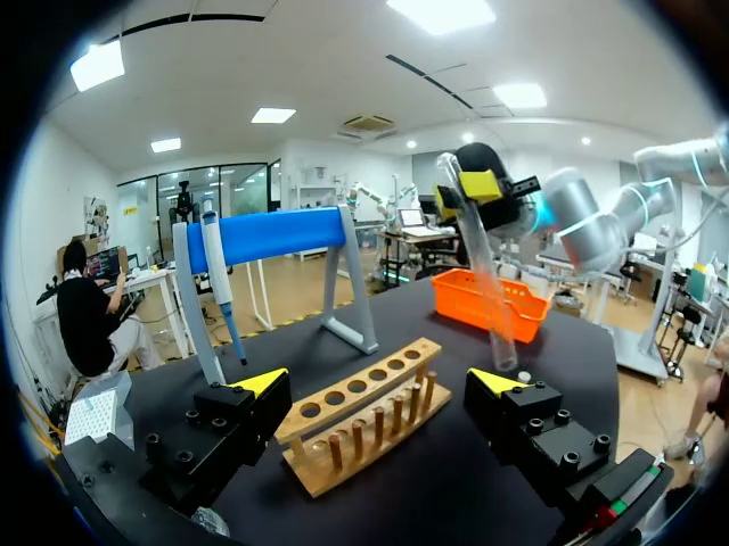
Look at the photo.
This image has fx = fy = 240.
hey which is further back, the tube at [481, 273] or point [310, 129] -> point [310, 129]
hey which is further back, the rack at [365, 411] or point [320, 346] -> point [320, 346]
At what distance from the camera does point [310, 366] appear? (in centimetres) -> 40.6
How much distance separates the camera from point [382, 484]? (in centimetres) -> 19.9
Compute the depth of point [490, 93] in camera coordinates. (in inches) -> 83.0
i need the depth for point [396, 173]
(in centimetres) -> 575.7
